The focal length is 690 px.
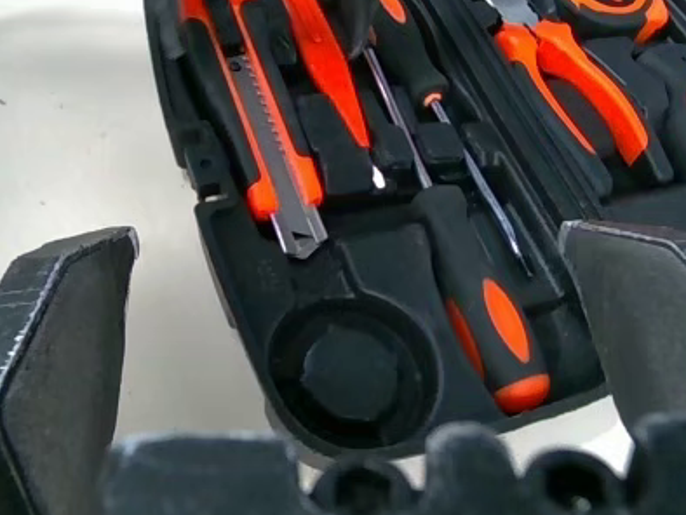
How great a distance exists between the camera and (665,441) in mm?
51

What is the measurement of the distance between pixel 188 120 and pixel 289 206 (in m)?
0.06

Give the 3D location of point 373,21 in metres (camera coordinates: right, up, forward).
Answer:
(0.014, 0.112, 0.324)

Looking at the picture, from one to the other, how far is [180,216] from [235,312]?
6.7 cm

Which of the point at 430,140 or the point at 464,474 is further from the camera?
the point at 430,140

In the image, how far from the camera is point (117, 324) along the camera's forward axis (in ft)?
0.30

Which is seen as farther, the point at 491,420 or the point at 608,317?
the point at 491,420

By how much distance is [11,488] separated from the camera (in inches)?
2.35

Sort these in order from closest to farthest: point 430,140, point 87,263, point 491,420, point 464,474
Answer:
point 464,474 → point 87,263 → point 491,420 → point 430,140

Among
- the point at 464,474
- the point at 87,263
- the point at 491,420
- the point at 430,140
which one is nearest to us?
the point at 464,474

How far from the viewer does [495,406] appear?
0.788 ft

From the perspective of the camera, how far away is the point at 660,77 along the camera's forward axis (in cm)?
33.6

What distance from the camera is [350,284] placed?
25.2 cm

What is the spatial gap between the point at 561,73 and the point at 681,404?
0.935 feet

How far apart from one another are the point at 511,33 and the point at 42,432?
31.4cm

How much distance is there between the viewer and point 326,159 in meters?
0.28

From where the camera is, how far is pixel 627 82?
1.093 ft

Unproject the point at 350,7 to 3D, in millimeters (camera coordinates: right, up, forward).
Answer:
(3, 113, 307)

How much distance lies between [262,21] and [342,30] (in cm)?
3.9

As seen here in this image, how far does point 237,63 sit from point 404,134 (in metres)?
0.08

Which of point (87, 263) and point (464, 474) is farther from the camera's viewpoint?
point (87, 263)

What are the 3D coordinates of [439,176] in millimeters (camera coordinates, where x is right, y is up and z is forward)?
(41, 35, 296)

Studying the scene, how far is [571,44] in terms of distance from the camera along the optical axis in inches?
13.10
